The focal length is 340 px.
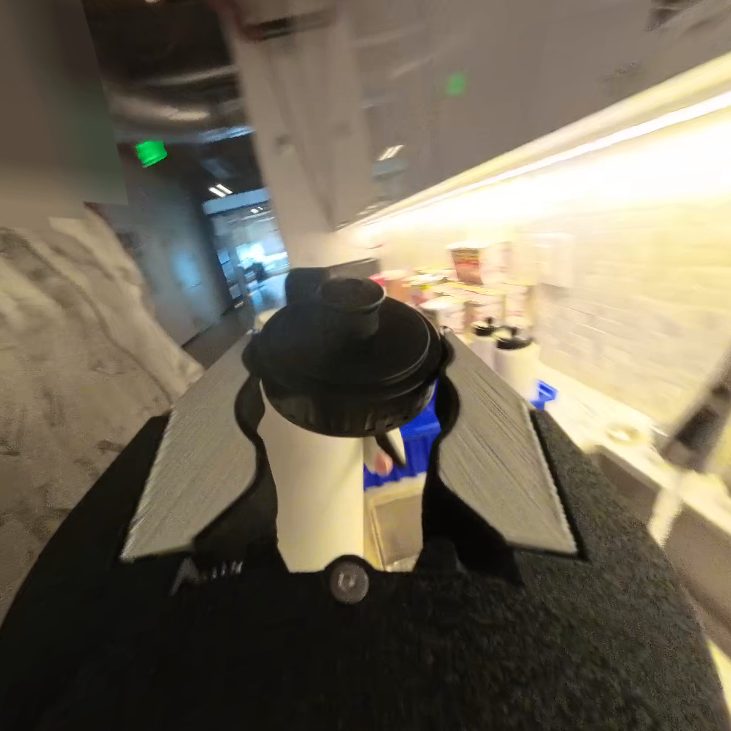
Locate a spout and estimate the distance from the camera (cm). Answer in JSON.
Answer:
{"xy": [342, 353], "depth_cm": 11.2}

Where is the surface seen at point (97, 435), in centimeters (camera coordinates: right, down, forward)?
(-18.0, 4.7, 21.9)

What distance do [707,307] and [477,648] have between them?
2.207ft

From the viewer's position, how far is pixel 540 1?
25.0 centimetres

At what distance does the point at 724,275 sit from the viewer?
47.9cm

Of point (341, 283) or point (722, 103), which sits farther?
point (722, 103)

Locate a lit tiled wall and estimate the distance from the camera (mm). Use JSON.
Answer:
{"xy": [605, 309], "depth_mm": 690}

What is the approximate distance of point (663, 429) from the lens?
0.531 meters

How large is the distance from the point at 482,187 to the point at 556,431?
3.678 feet

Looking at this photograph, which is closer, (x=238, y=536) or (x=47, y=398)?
(x=238, y=536)

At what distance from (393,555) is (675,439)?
0.518 m

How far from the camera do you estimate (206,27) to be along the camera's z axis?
2.537 meters

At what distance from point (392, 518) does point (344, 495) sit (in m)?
0.433

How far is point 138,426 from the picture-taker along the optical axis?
10.02 inches

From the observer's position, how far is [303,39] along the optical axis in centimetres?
257.3

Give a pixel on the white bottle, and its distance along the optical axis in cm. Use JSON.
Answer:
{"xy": [320, 485], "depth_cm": 21.0}

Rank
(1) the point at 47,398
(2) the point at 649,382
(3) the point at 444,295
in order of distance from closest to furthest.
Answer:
(1) the point at 47,398 < (2) the point at 649,382 < (3) the point at 444,295

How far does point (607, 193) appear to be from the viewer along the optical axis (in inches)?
24.46

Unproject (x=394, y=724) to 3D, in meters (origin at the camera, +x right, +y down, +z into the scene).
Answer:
(0.003, 0.041, 0.039)

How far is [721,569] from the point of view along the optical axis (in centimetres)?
45.7
